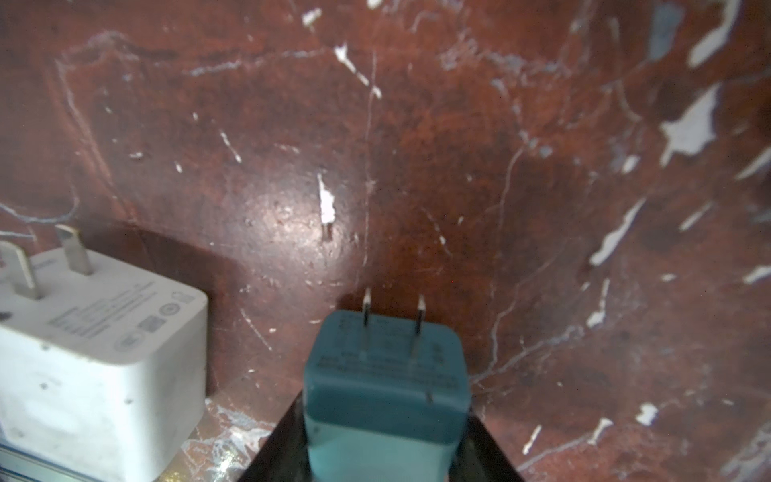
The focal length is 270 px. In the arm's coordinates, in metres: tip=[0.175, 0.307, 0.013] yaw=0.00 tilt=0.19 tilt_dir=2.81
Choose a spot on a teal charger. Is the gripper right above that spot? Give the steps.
Teal charger: pixel (386, 392)
Spot straight below the gripper: (372, 398)
Error right in the picture ≈ 0.007 m
Error up in the picture ≈ 0.028 m
Picture right, in the arm's axes = (cos(yaw), sin(yaw)) = (cos(0.00), sin(0.00)) = (1.000, 0.000)
Picture up, in the arm's axes = (-sin(yaw), cos(yaw)) = (0.000, 1.000)
Move = error right * picture right + error up * picture up = 0.007 * (1.000, 0.000) + 0.028 * (0.000, 1.000) = (0.007, 0.028) m
Target = tip + move = (0.175, 0.307) + (0.007, 0.028) = (0.182, 0.335) m
Distance to move = sqrt(0.007^2 + 0.028^2) = 0.029 m
Lined up (within 0.02 m)? 0.029 >= 0.02, so no
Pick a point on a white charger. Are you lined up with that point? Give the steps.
White charger: pixel (103, 327)
Spot straight below the gripper: (372, 398)
Error right in the picture ≈ -0.069 m
Error up in the picture ≈ 0.036 m
Picture right, in the arm's axes = (cos(yaw), sin(yaw)) = (cos(0.00), sin(0.00)) = (1.000, 0.000)
Picture up, in the arm's axes = (-sin(yaw), cos(yaw)) = (0.000, 1.000)
Move = error right * picture right + error up * picture up = -0.069 * (1.000, 0.000) + 0.036 * (0.000, 1.000) = (-0.069, 0.036) m
Target = tip + move = (0.175, 0.307) + (-0.069, 0.036) = (0.106, 0.343) m
Distance to move = sqrt((-0.069)^2 + 0.036^2) = 0.078 m
Lined up (within 0.02 m)? 0.078 >= 0.02, so no
